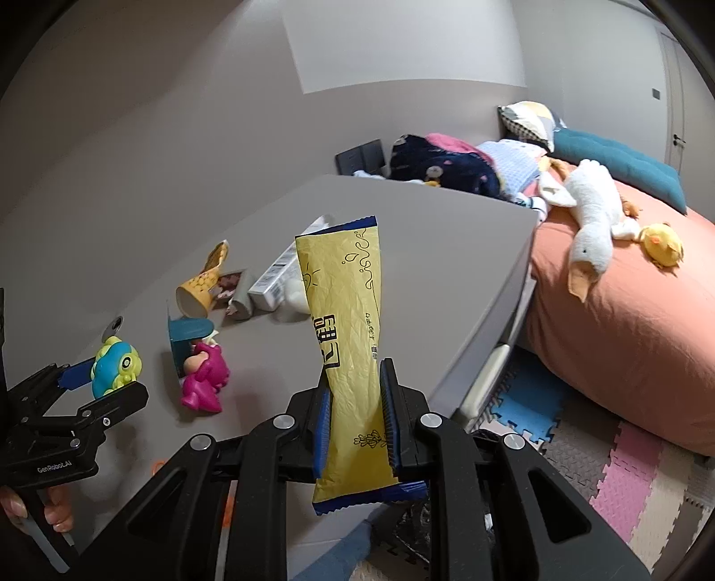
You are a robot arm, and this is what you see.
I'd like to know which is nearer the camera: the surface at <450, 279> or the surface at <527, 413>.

surface at <450, 279>

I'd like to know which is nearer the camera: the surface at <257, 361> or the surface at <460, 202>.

surface at <257, 361>

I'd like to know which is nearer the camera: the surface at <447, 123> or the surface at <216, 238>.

surface at <216, 238>

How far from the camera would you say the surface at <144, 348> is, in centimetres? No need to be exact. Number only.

29

